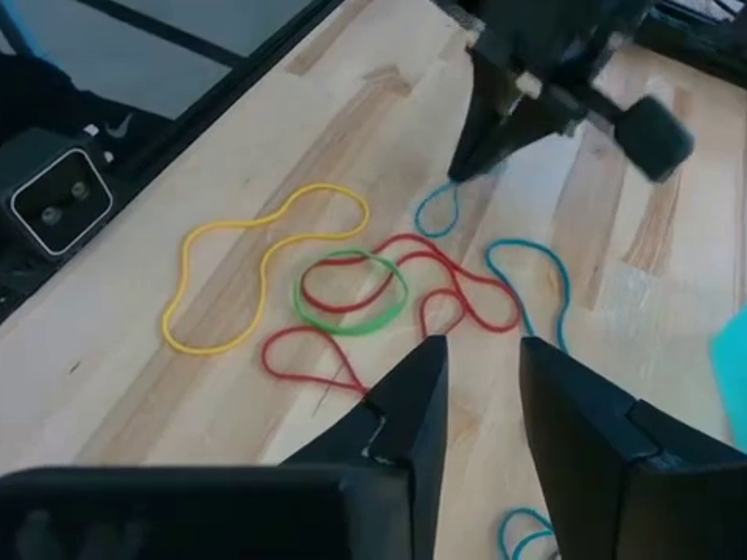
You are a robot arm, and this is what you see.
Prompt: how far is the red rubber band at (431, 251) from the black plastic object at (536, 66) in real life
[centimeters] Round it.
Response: 12 centimetres

